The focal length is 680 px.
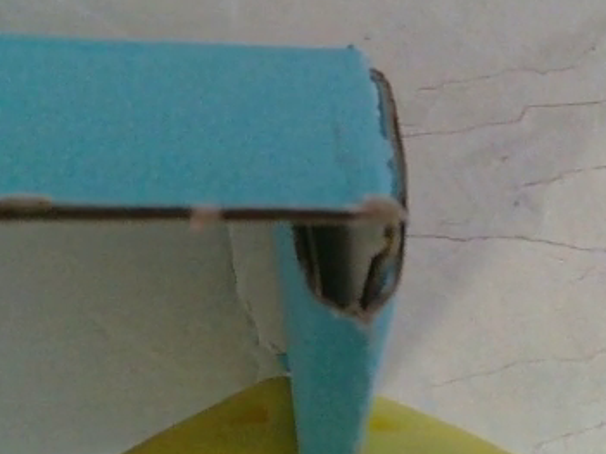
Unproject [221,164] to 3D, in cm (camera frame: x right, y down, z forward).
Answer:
(-0.6, -0.4, 4.8)

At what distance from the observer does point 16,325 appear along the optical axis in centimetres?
13.6

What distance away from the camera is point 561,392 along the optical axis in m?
0.168

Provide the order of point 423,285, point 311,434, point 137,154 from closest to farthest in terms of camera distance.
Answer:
point 137,154, point 311,434, point 423,285

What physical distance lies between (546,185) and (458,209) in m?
0.022

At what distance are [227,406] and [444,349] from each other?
0.084m

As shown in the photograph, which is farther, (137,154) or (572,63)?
(572,63)

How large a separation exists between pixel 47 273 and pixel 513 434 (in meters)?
0.114

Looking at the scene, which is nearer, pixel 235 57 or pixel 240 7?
pixel 235 57

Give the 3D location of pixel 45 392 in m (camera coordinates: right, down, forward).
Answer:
(-0.052, 0.033, 0.141)

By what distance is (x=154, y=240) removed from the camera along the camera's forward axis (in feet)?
0.452

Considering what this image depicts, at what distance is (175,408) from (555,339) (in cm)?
8.9

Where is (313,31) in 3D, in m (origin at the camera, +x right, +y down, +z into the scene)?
(0.002, -0.040, 0.135)

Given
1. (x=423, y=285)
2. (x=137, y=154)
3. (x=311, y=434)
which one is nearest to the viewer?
(x=137, y=154)

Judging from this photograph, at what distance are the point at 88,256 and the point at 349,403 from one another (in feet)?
0.293

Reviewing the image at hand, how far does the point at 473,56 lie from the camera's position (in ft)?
0.469

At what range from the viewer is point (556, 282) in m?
0.160

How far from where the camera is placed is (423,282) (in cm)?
15.3

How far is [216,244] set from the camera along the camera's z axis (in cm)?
14.1

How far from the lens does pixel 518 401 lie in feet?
0.543

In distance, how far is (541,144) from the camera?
15.1 cm

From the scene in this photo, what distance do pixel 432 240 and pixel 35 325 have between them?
0.278 feet
